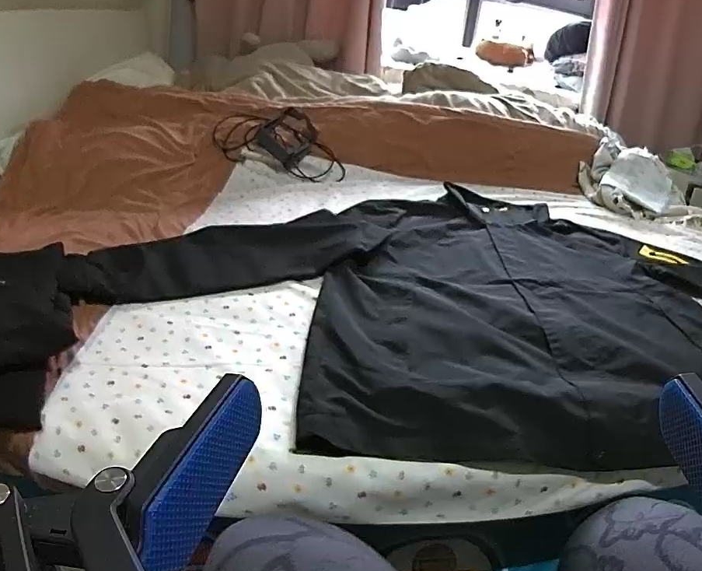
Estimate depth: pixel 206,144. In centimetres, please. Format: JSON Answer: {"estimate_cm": 102.6}
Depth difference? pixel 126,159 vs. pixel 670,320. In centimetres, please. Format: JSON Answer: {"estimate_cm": 34.1}
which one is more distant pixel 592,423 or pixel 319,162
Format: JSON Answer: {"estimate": "pixel 319,162"}
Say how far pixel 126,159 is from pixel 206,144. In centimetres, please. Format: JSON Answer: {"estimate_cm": 19.9}
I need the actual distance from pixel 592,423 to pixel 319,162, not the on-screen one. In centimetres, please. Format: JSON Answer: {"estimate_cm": 85.4}
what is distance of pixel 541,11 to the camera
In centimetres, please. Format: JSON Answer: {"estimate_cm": 233.8}
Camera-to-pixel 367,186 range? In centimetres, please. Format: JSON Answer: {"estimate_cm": 105.1}
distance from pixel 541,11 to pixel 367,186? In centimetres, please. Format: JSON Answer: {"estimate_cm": 218.2}
